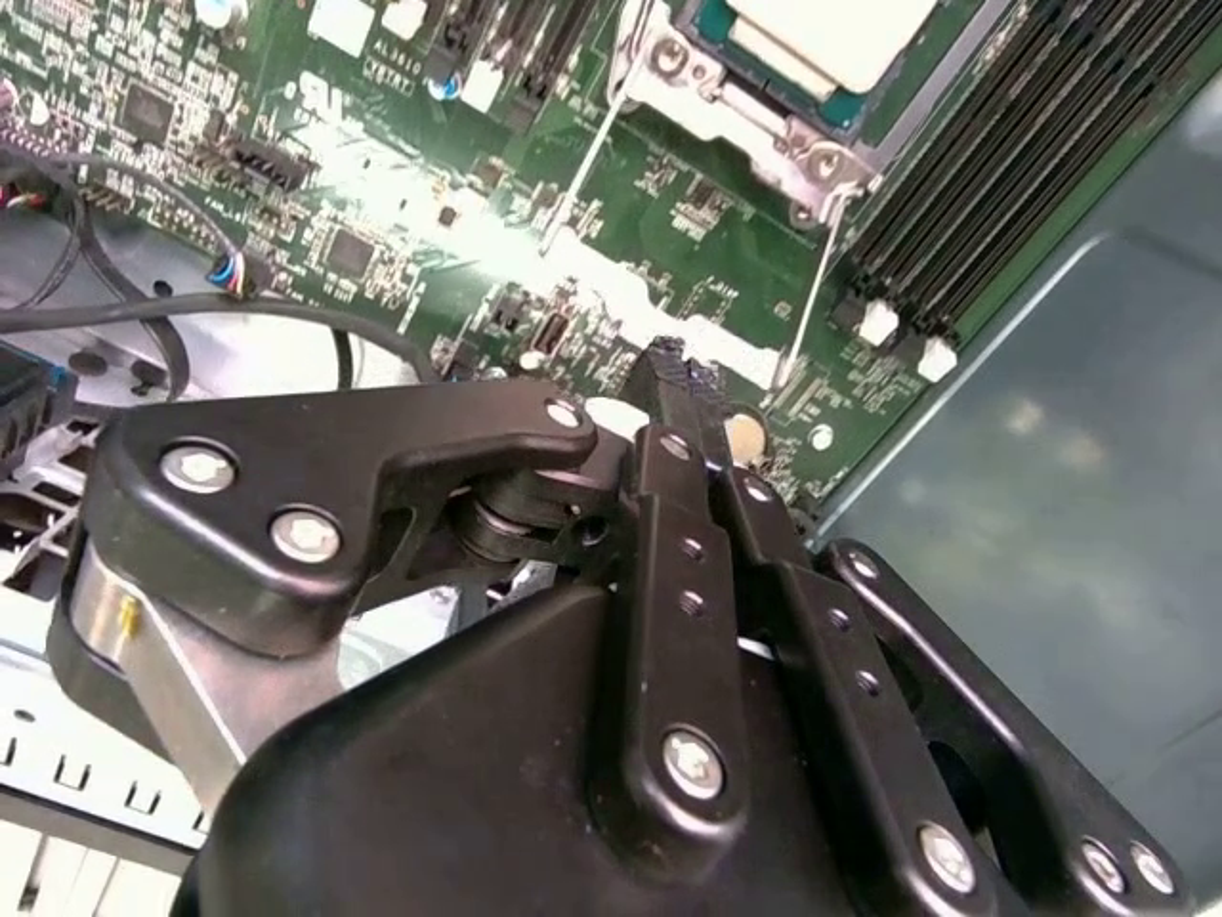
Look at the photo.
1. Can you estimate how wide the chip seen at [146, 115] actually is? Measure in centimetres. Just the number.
1.3
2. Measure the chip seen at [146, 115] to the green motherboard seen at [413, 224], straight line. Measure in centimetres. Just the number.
7.1
